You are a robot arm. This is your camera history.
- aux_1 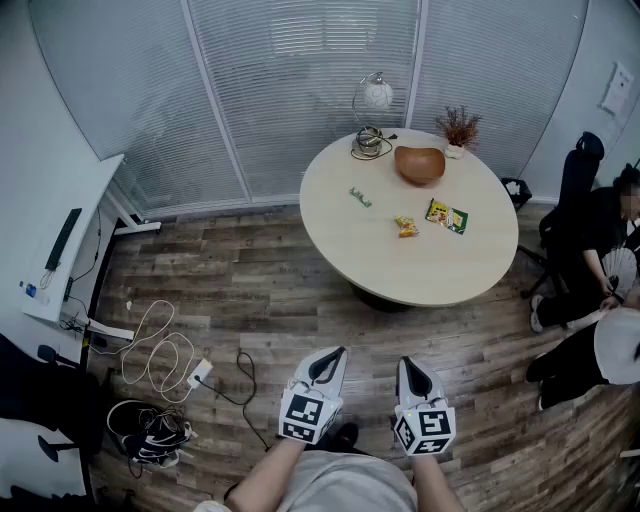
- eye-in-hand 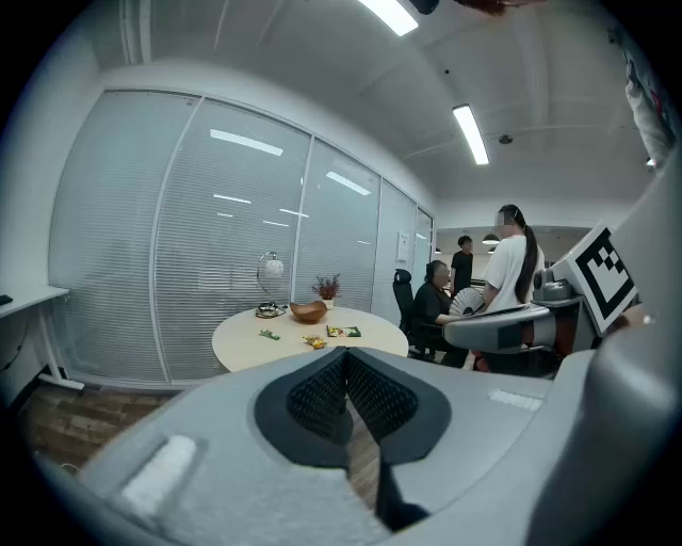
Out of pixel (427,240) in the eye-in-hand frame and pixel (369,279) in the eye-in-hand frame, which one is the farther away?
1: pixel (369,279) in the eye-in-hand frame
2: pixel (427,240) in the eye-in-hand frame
2
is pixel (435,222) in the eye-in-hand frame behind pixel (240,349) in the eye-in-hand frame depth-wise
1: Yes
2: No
1
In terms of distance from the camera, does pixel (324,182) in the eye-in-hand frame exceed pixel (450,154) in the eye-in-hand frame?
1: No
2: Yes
1
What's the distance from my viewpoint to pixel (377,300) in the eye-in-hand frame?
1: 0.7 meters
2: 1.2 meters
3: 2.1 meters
3
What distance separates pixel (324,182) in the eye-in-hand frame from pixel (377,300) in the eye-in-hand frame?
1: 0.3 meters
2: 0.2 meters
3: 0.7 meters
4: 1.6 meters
4
